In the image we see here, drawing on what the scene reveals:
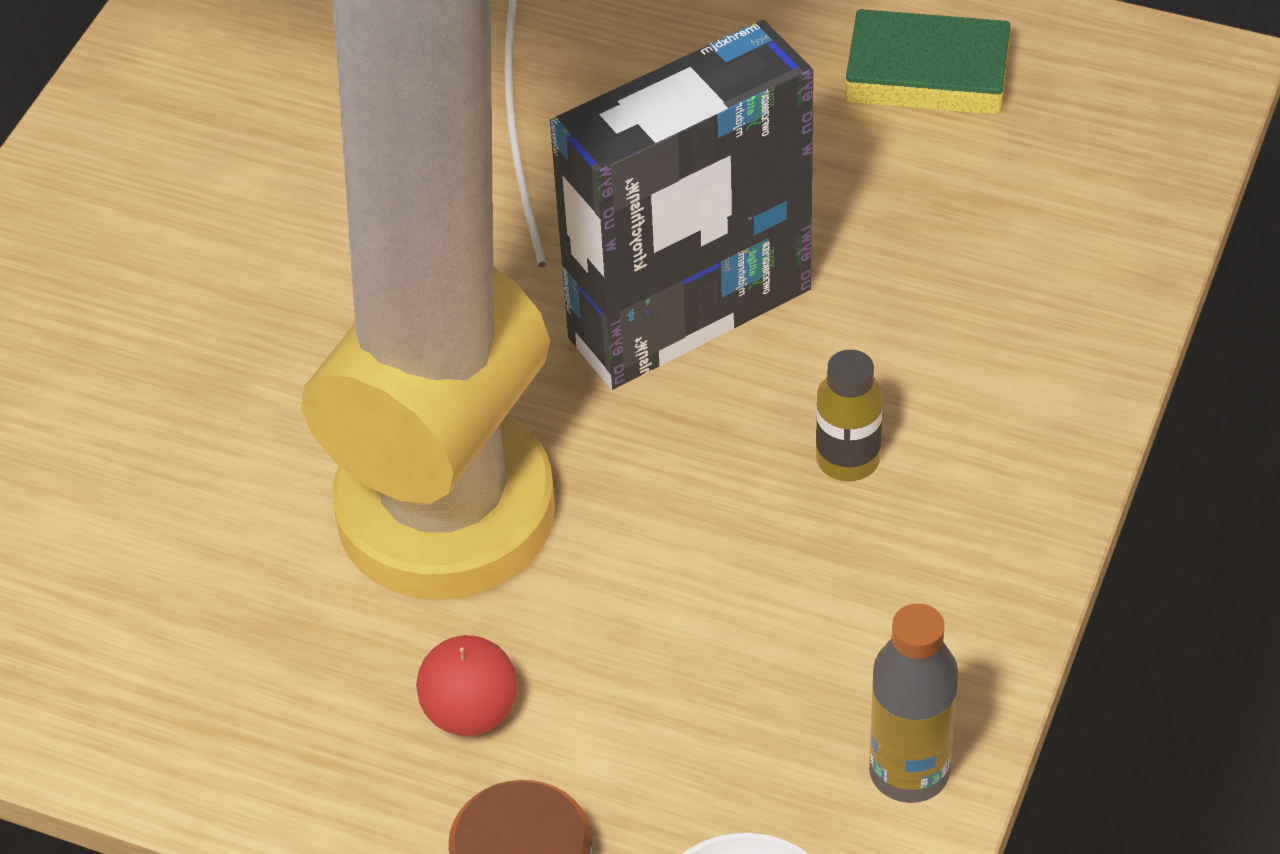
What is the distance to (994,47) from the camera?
7.160ft

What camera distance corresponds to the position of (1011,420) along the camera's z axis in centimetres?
199.2

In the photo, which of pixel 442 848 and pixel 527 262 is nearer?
pixel 442 848

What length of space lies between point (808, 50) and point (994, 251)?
244 mm

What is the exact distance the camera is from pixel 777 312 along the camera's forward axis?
81.15 inches

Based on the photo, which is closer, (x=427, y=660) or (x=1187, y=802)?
(x=427, y=660)

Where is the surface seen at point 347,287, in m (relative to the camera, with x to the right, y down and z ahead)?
(-0.206, -0.098, 2.091)

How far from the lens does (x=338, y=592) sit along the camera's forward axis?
1.92 meters

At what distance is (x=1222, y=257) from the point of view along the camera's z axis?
295.9cm

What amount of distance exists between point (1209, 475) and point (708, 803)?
3.637ft

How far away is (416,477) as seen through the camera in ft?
5.98

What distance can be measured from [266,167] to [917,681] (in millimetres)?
714

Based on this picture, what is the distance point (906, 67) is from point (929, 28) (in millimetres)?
45

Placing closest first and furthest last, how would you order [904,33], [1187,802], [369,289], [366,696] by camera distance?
1. [369,289]
2. [366,696]
3. [904,33]
4. [1187,802]

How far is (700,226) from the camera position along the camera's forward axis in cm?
195.4

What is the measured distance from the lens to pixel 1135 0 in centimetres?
320.1

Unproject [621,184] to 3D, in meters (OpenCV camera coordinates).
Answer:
(-0.012, -0.154, 1.879)
